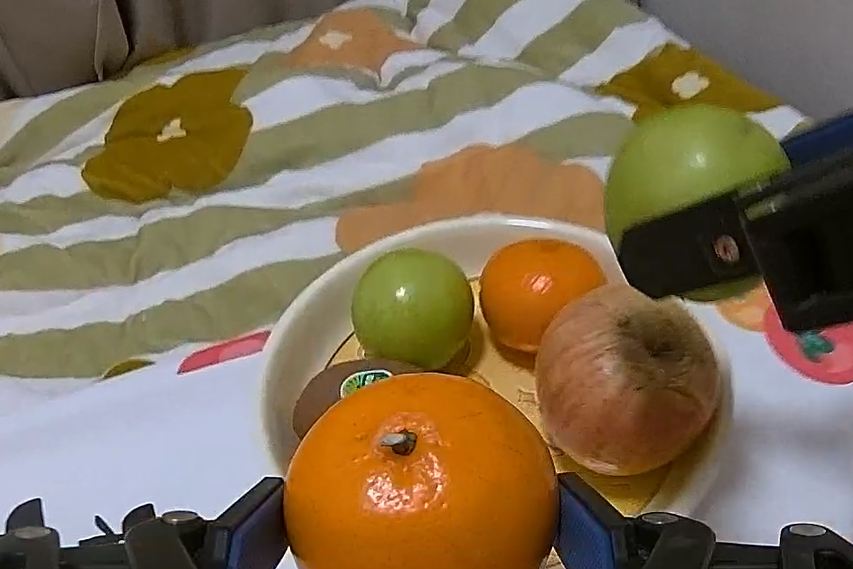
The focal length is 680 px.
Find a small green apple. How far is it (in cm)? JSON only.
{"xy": [414, 305], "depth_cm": 28.7}
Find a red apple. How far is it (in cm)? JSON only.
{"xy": [626, 393], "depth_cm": 22.1}
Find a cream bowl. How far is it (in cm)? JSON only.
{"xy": [287, 359], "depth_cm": 29.8}
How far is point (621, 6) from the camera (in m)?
0.919
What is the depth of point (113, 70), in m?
1.046
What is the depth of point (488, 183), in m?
0.709
